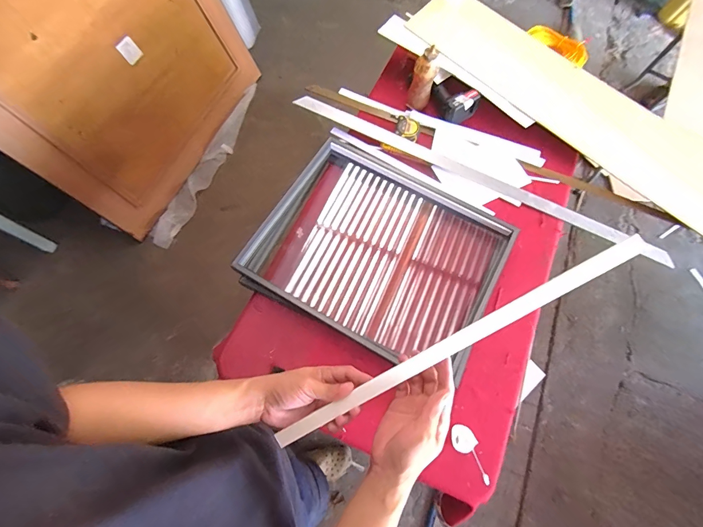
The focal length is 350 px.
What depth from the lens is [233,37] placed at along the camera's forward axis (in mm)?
1703

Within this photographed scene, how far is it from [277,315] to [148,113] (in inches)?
47.80

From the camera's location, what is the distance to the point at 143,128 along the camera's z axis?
141.3cm

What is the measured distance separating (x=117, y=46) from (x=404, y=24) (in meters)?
1.09

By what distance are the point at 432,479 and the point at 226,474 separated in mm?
440

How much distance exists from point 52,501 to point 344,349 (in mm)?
530

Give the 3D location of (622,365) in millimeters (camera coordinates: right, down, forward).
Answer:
(1106, 415, 1428)

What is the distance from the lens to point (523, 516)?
125.8 centimetres

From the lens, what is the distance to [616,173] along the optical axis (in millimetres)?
1082

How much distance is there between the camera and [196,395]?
420 mm

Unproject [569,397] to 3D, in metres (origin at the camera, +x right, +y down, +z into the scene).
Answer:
(0.851, 0.523, 1.368)

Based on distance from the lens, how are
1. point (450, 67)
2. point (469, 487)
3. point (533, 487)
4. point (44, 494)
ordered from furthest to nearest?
point (533, 487)
point (450, 67)
point (469, 487)
point (44, 494)

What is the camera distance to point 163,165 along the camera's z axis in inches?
58.19

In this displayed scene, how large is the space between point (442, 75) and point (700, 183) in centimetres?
81.4

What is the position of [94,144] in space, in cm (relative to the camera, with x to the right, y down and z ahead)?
(-95.3, -44.1, 129.8)

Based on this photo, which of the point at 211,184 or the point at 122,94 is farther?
the point at 211,184

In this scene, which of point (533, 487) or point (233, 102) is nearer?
point (533, 487)

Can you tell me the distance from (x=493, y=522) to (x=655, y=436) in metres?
0.69

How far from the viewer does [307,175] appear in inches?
32.98

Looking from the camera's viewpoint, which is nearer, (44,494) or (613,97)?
(44,494)

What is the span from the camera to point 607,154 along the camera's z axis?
106.5 centimetres

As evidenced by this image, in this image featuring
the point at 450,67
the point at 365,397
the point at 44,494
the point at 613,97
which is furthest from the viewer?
the point at 613,97

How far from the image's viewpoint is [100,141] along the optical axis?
4.298 feet
